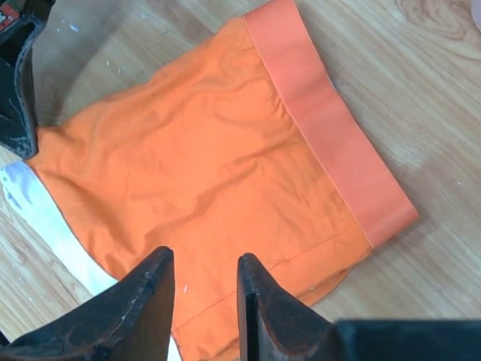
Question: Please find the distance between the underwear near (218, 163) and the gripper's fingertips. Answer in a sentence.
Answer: From the fingertips, the distance to the underwear near (218, 163) comes to 5 in.

